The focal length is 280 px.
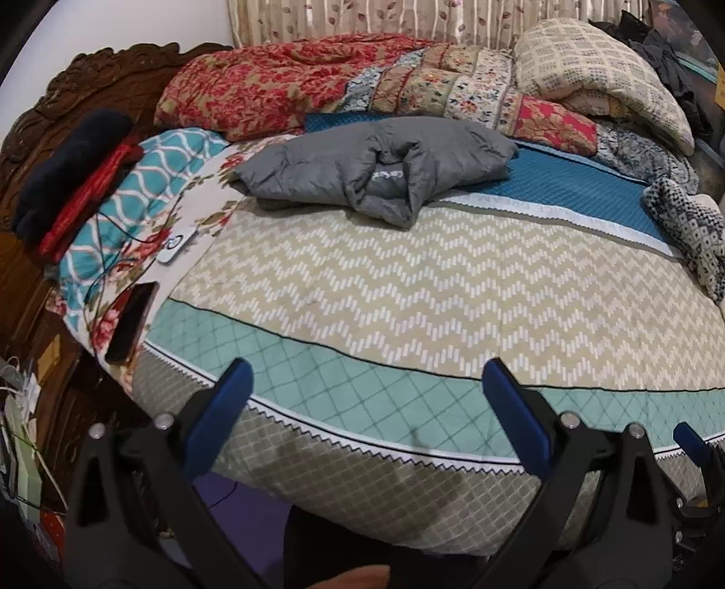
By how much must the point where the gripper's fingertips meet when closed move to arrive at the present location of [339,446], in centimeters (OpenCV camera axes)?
(-2.6, 11.2, 9.8)

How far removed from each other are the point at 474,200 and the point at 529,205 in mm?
106

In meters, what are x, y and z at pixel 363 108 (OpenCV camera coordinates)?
(-0.009, -0.469, 0.624)

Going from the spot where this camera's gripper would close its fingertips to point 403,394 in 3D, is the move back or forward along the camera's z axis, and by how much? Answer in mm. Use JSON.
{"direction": "forward", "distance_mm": 127}

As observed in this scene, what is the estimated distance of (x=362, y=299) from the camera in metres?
0.33

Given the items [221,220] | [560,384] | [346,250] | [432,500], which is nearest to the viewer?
[432,500]

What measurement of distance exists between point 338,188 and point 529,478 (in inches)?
17.36

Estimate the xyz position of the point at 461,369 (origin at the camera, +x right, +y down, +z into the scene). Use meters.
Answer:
(0.097, 0.084, 0.267)

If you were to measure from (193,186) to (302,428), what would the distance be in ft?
2.26

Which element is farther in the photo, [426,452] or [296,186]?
[296,186]

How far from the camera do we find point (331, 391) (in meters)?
0.26

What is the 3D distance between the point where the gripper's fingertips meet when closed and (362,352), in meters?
0.16

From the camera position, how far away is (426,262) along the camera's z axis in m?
0.36

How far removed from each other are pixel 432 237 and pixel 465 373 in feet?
0.66

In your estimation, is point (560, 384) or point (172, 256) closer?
point (560, 384)

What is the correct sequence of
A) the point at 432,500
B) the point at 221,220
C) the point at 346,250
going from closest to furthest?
the point at 432,500, the point at 346,250, the point at 221,220

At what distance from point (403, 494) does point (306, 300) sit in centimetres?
24.0

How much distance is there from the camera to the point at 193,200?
0.56m

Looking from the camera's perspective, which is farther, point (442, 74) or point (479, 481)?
point (442, 74)

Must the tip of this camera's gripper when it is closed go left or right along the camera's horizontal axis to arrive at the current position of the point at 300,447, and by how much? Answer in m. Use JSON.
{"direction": "left", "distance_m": 0.062}

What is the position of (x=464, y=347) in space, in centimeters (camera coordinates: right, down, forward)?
(10.5, 6.4, 28.3)

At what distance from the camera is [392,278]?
35.0 centimetres

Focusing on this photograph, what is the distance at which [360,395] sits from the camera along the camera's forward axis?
0.26 m

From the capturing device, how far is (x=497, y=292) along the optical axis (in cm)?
32.0

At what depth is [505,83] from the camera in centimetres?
61.2

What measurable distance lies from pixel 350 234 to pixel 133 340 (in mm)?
384

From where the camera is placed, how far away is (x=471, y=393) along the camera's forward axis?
24.9cm
